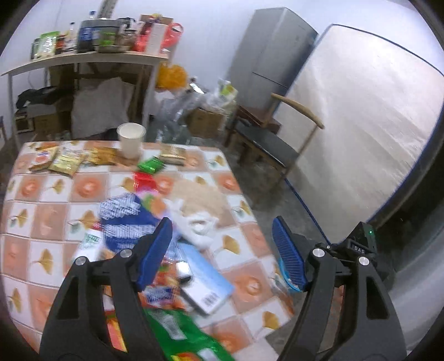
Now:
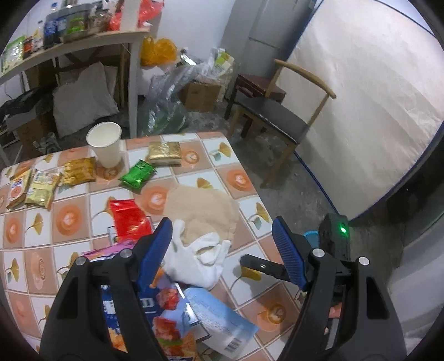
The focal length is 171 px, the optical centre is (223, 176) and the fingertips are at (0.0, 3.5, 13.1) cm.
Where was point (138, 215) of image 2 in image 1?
[151, 189]
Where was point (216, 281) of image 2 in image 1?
[204, 246]
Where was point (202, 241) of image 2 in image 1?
[196, 216]
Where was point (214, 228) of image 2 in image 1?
[206, 210]
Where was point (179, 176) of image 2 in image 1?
[182, 172]
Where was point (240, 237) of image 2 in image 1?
[226, 219]
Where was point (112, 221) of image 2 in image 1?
[128, 193]
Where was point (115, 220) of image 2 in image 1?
[130, 192]
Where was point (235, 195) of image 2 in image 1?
[224, 192]
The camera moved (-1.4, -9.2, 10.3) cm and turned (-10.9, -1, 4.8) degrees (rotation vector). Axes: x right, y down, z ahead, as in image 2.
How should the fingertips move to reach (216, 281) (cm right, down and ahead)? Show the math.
Same point in image 1: (204, 246)
Lens distortion: too large to triangulate
Estimated depth ~ 24.1 cm
Right of the camera ~ -1.1 cm
Down from the camera ~ 17.0 cm
From the fingertips = (right, down, depth) - fingertips = (-1.1, 17.0, 24.1) - (0.0, 3.5, 13.1) = (-1.1, 13.5, 11.0) cm
Between the fingers? no
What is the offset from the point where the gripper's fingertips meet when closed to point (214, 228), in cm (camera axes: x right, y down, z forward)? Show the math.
Same point in image 1: (206, 210)
Lens distortion: small
Without the rotation = (206, 210) rotated by (10.9, 1, -4.8) degrees = (211, 178)
Shift in y = 178 - 228 = -50 px
Pixels from centre = 178 - 176 = 2 px
Depth = (focal length * move down - pixels from centre * move ahead) / shift = (171 * (-9.2) - 2 * 10.3) / (-50) = (-1573.2 - 20.6) / (-50) = -1593.8 / (-50) = 31.9 cm
Right of the camera ~ -1.6 cm
Down from the camera ~ 9.9 cm
From the fingertips = (right, down, depth) - fingertips = (-1.6, 9.9, 31.9) - (0.0, 3.5, 13.1) = (-1.6, 6.4, 18.8) cm
Between the fingers? no
